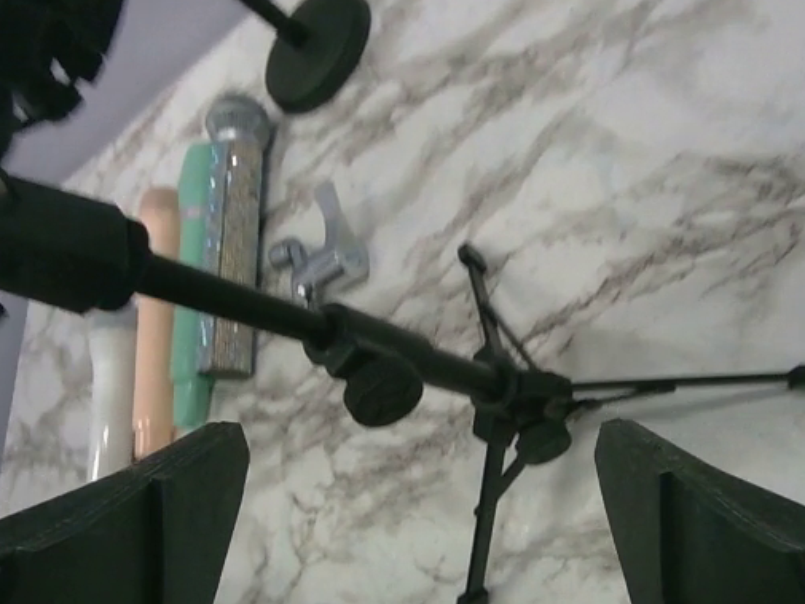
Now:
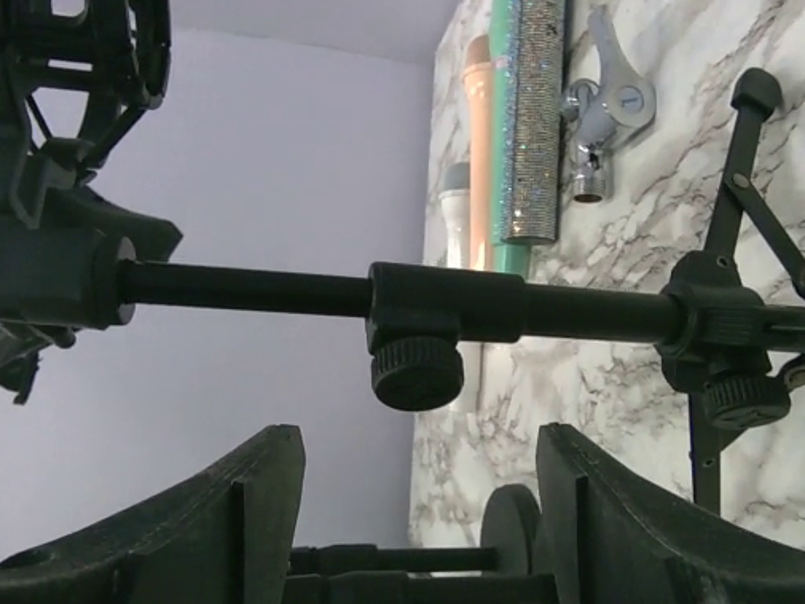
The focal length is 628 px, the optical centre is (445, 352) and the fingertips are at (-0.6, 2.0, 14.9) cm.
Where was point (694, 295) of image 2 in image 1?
[511, 366]
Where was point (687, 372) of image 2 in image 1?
[499, 427]
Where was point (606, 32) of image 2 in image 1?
[334, 202]
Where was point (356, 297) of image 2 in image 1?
[302, 323]
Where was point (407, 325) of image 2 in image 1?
[376, 350]
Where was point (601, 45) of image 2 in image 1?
[329, 210]
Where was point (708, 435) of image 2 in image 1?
[493, 486]
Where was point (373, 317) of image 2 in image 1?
[344, 340]
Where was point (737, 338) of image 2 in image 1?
[544, 393]
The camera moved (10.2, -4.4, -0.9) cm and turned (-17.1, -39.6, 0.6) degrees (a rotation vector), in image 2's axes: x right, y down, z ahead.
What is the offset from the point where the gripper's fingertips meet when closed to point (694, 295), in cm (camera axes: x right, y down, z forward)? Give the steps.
In image 1: (511, 366)
Lens distortion: small
Corrected for the turn = (511, 366) rotated by (17.1, 39.6, -0.6) degrees = (1111, 123)
Disparity in x = 1111 − 694 = 417 px
Pixels from centre = 1111 − 445 = 666 px
Depth = (focal length × move right − pixels from centre × move ahead) / disparity = (628 × 10.2 − 666 × (-0.9)) / 417 = (6405.6 − (-599.4)) / 417 = 7005 / 417 = 16.8 cm
Right of the camera = (x − centre x) × depth / focal length = (694 − 445) × 16.8 / 628 = 6.7 cm
Down from the camera = (y − centre y) × depth / focal length = (295 − 352) × 16.8 / 628 = -1.5 cm
Offset = (right, down, depth) − fingertips = (6.7, -1.5, 16.8) − (-0.6, 2.0, 14.9) = (7.3, -3.5, 1.9) cm
If I closed now, would that point be between the fingertips? no
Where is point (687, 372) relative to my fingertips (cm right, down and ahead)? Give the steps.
In image 1: (499, 427)
Lens distortion: small
Corrected for the turn = (499, 427) rotated by (17.1, 39.6, -0.6) degrees = (1071, 217)
Disparity in x = 1071 − 687 = 384 px
Pixels from centre = 1071 − 445 = 626 px
Depth = (focal length × move right − pixels from centre × move ahead) / disparity = (628 × 10.2 − 626 × (-0.9)) / 384 = (6405.6 − (-563.4)) / 384 = 6969 / 384 = 18.1 cm
Right of the camera = (x − centre x) × depth / focal length = (687 − 445) × 18.1 / 628 = 7.0 cm
Down from the camera = (y − centre y) × depth / focal length = (372 − 352) × 18.1 / 628 = 0.6 cm
Offset = (right, down, depth) − fingertips = (7.0, 0.6, 18.1) − (-0.6, 2.0, 14.9) = (7.6, -1.4, 3.2) cm
If I closed now, would that point be between the fingertips? no
